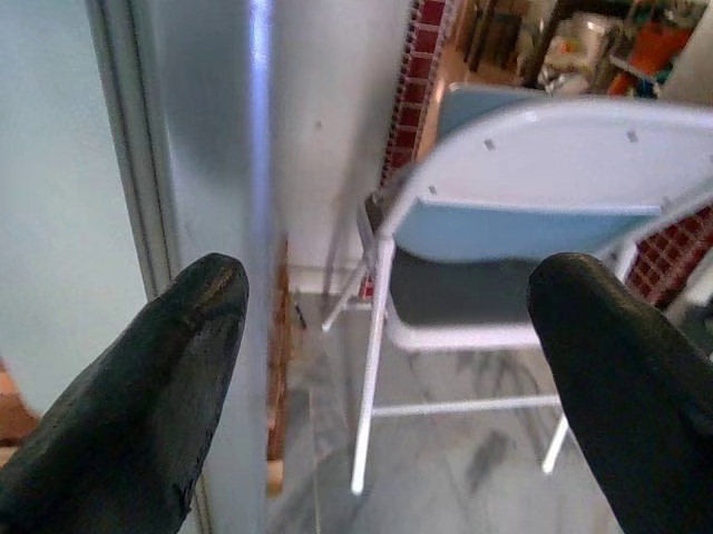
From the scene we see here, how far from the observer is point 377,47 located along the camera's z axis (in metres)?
0.865

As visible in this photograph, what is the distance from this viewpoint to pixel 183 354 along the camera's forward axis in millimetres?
67

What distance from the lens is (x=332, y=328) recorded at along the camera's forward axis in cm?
115.0

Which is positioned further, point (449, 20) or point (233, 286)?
point (449, 20)

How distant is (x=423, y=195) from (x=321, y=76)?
480 millimetres

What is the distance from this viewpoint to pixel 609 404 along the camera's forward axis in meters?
0.074

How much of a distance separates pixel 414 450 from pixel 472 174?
25.08 inches

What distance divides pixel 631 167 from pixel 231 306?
0.537 metres

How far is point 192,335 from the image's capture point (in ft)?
0.230

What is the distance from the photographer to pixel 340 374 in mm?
1039

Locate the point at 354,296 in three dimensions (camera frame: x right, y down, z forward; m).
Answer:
(-0.006, 0.091, 1.189)

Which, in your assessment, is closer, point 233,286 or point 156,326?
point 156,326

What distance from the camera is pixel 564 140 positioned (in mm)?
452

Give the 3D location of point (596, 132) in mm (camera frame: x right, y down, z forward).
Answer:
(236, -128, 445)

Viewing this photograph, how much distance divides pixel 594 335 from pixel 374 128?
0.927m

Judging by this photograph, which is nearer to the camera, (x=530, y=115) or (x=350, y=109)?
(x=530, y=115)

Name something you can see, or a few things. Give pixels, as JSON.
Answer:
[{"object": "folding chair", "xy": [501, 223]}]

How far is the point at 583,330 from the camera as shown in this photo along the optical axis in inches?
3.24
